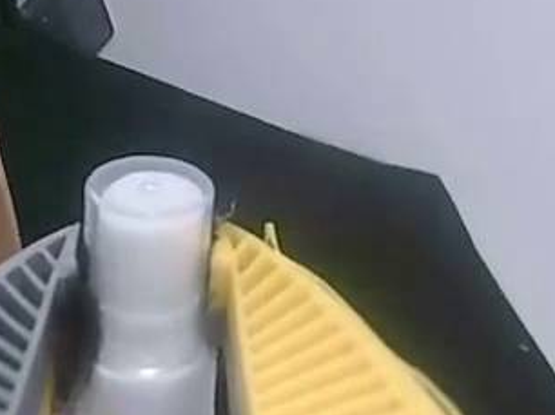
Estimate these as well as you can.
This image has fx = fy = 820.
Question: In this picture, how far from the camera is the spot at pixel (240, 95)?
Answer: 101.7 cm

Question: how far is the spot at pixel (165, 399) from the spot at pixel (167, 345) in real life
Answer: 0.9 cm

Question: depth of the spot at pixel (294, 67) relative to the spot at pixel (167, 345), how much more
Answer: 83.5 cm

Question: Find out if the spot at pixel (165, 399) is farther than 8 cm from the camera
Write 1 for yes and 0 for no.
Answer: 1

Question: If I'm looking through this camera, how far away is the spot at pixel (358, 6)?
Answer: 90.4 cm

